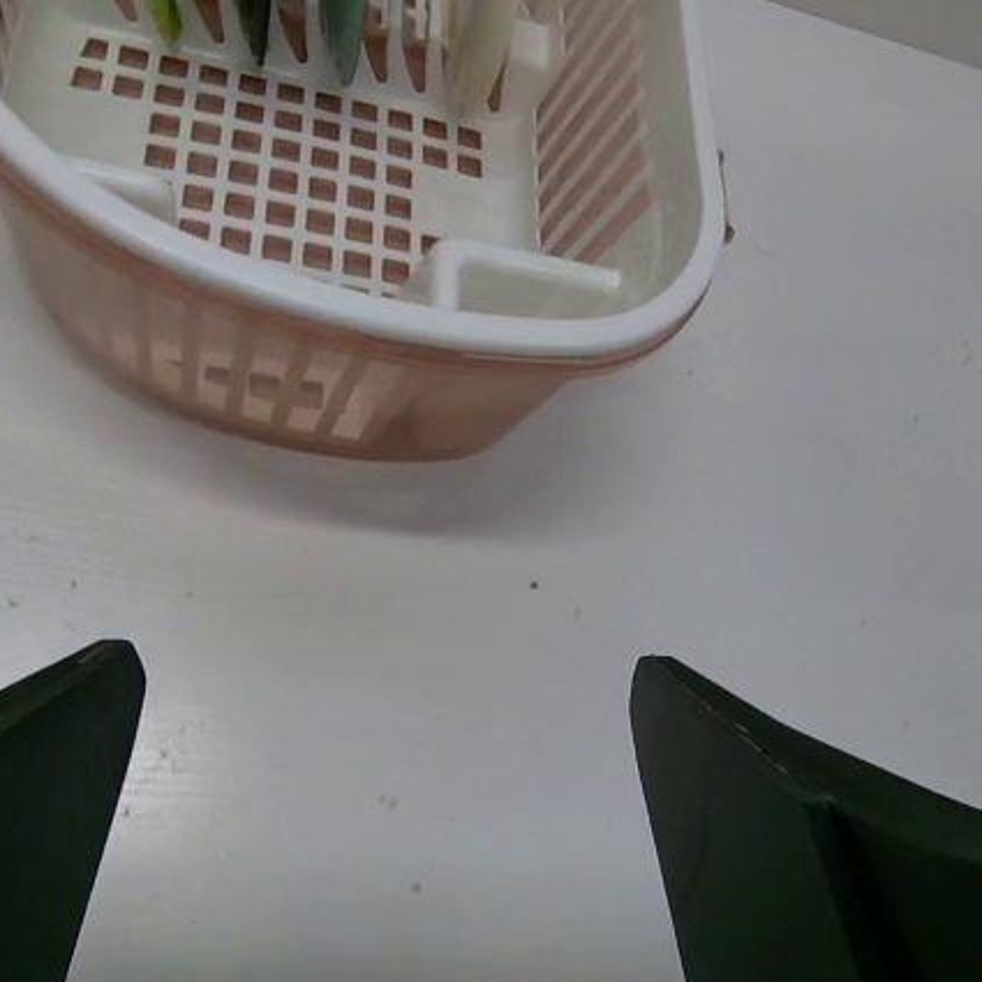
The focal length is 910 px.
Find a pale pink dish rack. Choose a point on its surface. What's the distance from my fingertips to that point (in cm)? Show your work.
Where the fingertips would meet: at (381, 664), depth ≈ 14.9 cm
Pale pink dish rack: at (359, 271), depth ≈ 49.1 cm
Ahead = object depth − fingertip depth = 49.1 − 14.9 = 34.2 cm
Right of the fingertips ≈ -2.6 cm
Down from the fingertips ≈ -17.4 cm
Distance = √(ahead² + right² + down²) = √(34.2² + (-2.6)² + (-17.4)²) = 38.5 cm
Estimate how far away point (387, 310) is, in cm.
30.5
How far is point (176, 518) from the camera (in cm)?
43.2
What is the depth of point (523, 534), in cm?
48.3
